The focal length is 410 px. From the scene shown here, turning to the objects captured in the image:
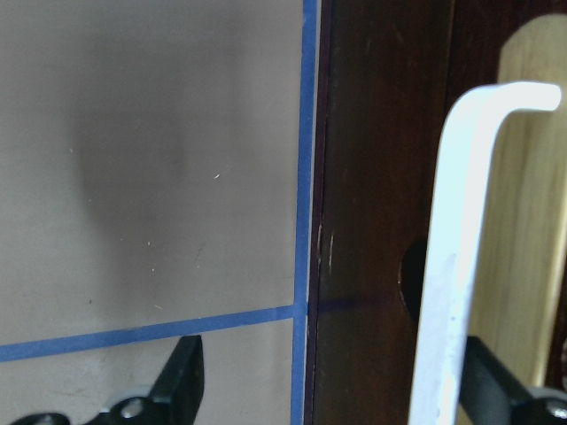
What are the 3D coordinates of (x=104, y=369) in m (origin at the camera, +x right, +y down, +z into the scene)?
(-0.119, 0.101, 0.263)

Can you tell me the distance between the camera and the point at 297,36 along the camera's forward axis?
263mm

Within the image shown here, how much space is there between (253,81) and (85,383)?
21.8cm

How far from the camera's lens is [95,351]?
0.848 ft

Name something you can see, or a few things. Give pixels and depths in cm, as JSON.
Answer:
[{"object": "drawer", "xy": [381, 177], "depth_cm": 24.1}]

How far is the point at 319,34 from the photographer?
0.876 ft

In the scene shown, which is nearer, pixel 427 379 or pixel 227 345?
pixel 427 379

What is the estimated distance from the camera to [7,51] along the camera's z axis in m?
0.212

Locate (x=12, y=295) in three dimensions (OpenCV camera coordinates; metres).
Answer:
(-0.159, 0.048, 0.236)

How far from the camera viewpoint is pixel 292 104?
0.271 metres

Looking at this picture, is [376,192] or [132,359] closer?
[376,192]

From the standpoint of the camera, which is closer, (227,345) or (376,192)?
(376,192)

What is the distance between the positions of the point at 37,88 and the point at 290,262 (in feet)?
0.604

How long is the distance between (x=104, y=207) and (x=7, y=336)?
0.303 ft

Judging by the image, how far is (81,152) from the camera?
0.768 feet

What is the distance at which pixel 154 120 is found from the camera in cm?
24.5

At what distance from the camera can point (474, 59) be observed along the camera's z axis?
183 mm

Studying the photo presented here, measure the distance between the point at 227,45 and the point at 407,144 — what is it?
0.123m
